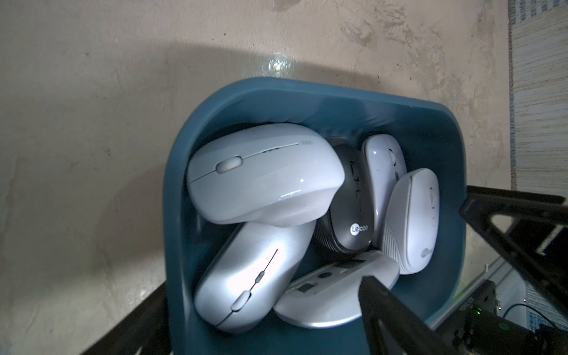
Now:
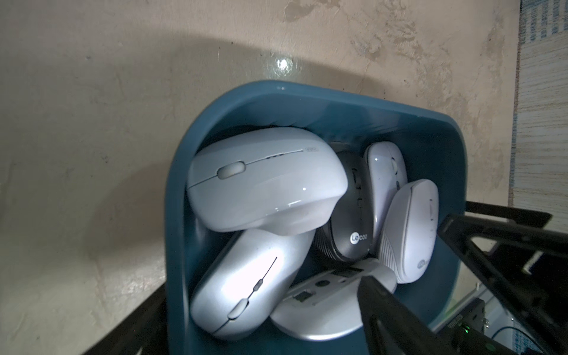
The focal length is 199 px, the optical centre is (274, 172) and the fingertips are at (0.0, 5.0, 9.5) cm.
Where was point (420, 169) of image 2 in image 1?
[418, 159]
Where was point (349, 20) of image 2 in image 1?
[338, 7]
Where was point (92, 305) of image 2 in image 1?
[102, 296]
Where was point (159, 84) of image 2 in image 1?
[155, 76]
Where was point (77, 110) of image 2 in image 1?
[78, 104]
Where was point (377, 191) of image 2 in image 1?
[376, 183]
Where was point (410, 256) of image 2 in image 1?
[413, 246]
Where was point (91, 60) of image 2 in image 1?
[89, 56]
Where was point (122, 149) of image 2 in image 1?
[124, 141]
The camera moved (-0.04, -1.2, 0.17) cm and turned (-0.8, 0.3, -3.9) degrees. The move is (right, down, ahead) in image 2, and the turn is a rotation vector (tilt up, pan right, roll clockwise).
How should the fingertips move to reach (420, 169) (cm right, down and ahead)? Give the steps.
Match in image 1: (418, 159)
Lens distortion: small, but non-square pixels can throw off triangulation
Depth by eye ≈ 19.2 cm
Right of the camera = (x - centre x) · depth / focal length = (420 - 274) · 19.2 / 199 = 14.1 cm
Down from the camera = (y - centre y) · depth / focal length = (169 - 172) · 19.2 / 199 = -0.3 cm
From the fingertips = (right, down, depth) - fingertips = (14.1, -0.3, 19.2) - (0.0, 5.0, 9.5) = (14.1, -5.3, 9.7) cm
Between the fingers? no
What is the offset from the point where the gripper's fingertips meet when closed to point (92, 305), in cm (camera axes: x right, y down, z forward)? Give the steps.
Match in image 1: (102, 296)
Lens distortion: small
Corrected for the turn = (102, 296) rotated by (0.8, -0.3, 3.9) degrees = (94, 281)
Disparity in y = 281 - 305 = -24 px
Pixels from centre = 281 - 172 = 109 px
Depth = (focal length · move down - pixels from centre · move ahead) / disparity = (199 · (-1.2) - 109 · 0.17) / (-24) = (-238.8 - 18.53) / (-24) = -257.33 / (-24) = 10.7 cm
Right of the camera ≈ -9.8 cm
Down from the camera ≈ 6.7 cm
From the fingertips = (right, down, depth) - fingertips = (-9.8, 6.7, 10.7) - (0.0, 5.0, 9.5) = (-9.8, 1.7, 1.2) cm
Between the fingers? no
